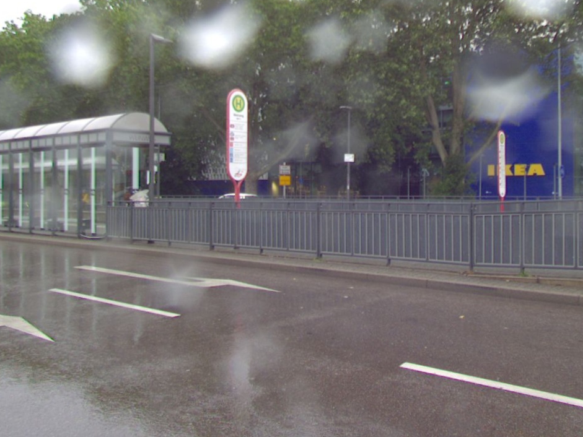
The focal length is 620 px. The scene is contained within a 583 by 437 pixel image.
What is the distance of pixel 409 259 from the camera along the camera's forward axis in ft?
30.1

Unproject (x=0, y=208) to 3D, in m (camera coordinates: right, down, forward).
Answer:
(-8.88, -0.34, 19.49)

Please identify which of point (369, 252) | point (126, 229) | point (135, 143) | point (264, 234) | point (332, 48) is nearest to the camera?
point (369, 252)

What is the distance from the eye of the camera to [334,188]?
2380 inches

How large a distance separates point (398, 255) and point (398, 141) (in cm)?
4478

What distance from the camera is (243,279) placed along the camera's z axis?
38.3ft

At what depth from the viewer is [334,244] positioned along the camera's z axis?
10.2m

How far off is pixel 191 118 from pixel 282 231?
44.5 meters

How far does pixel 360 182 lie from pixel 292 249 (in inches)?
1928

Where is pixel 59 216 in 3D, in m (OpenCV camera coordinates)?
(-6.12, -0.05, 16.77)

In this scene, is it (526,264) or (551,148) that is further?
(551,148)

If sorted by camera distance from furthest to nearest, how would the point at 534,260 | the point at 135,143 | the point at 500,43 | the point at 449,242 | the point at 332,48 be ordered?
the point at 332,48
the point at 500,43
the point at 135,143
the point at 449,242
the point at 534,260

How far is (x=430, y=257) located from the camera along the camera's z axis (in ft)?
29.4

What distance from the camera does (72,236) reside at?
16375 millimetres

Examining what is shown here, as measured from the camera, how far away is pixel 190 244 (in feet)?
42.1

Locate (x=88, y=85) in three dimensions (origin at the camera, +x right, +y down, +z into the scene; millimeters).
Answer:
(-14497, -9351, 44700)

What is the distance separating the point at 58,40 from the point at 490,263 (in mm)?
53457

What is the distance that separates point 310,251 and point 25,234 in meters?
11.1

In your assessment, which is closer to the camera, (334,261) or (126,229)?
(334,261)

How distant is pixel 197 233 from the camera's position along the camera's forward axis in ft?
41.9

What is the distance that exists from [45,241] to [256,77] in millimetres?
28509

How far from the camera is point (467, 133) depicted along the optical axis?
111ft

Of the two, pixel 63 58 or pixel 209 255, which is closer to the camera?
pixel 209 255
